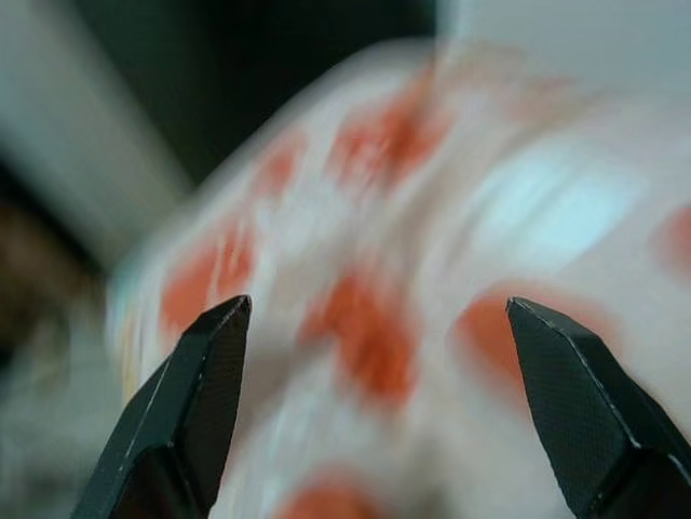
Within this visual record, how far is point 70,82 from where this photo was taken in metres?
0.85

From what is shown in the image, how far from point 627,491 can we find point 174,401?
0.08m

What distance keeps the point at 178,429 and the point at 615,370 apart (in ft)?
0.26

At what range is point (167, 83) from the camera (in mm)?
821

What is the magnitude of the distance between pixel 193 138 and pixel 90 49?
26.4cm

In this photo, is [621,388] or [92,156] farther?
[92,156]

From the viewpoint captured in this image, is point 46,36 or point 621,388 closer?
point 621,388

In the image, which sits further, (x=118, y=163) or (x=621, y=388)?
(x=118, y=163)

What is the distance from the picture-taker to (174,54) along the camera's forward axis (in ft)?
2.64

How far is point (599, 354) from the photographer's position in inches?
3.31

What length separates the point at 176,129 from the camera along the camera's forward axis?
2.730 feet

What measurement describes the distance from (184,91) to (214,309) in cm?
82.7

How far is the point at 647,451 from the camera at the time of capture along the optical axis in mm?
66

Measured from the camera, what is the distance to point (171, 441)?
6.7cm

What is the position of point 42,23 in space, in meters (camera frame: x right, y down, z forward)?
(-0.584, -0.445, 0.843)

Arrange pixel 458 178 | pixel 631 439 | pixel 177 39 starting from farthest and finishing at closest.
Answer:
1. pixel 177 39
2. pixel 458 178
3. pixel 631 439

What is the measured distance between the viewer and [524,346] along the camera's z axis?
108mm

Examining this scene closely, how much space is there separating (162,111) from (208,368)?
87.0 centimetres

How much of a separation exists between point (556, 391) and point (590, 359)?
0.45 inches

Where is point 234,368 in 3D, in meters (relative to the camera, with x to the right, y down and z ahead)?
(-0.025, 0.026, 0.098)

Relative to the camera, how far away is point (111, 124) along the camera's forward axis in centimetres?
85.6

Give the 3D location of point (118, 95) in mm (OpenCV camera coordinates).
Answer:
(-440, -306, 841)

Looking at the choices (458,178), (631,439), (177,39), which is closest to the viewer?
(631,439)
